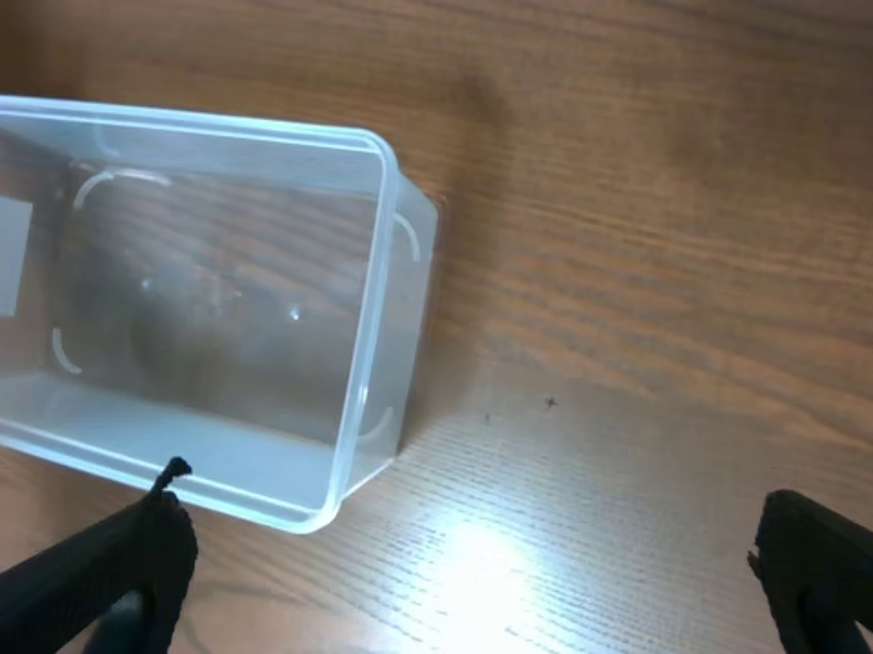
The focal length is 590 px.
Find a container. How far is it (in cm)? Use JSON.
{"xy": [160, 262], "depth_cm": 40.9}
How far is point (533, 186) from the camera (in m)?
0.341
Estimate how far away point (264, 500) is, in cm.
28.2
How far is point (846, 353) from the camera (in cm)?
29.5
